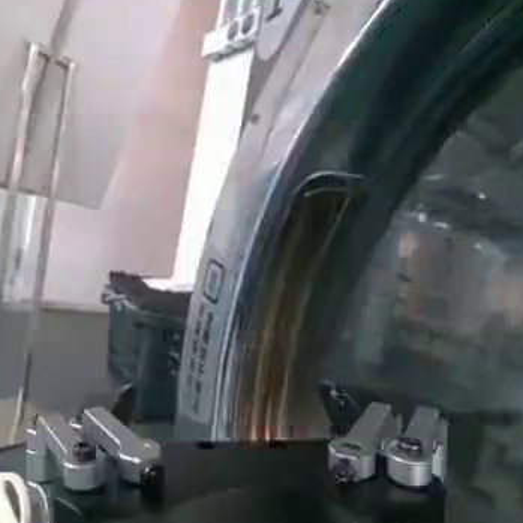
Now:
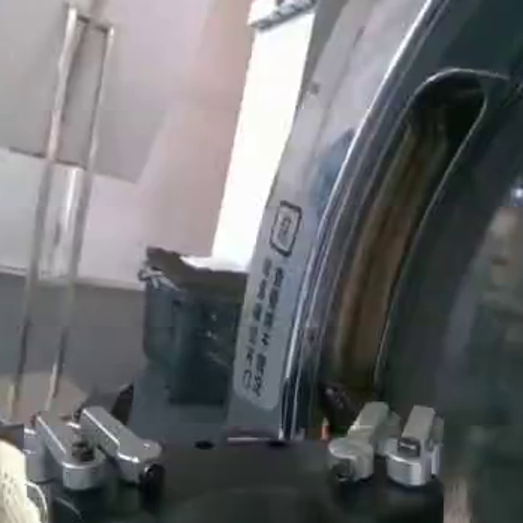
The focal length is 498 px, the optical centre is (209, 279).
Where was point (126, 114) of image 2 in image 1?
[87, 144]
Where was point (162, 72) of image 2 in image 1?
[121, 104]
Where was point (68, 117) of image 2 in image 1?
[30, 148]
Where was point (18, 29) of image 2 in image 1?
out of view
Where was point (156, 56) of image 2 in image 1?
[115, 89]
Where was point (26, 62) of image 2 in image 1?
out of view
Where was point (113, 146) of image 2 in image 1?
[74, 174]
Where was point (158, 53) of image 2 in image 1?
[116, 86]
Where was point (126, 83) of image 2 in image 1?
[87, 115]
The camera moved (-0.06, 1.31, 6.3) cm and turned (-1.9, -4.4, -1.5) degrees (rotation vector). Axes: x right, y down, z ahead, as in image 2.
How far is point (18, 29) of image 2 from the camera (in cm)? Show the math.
Match in image 1: out of view, so can't triangulate
Depth ≈ 113.8 cm
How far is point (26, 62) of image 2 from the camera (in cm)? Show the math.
Match in image 1: out of view, so can't triangulate
Depth ≈ 118.1 cm
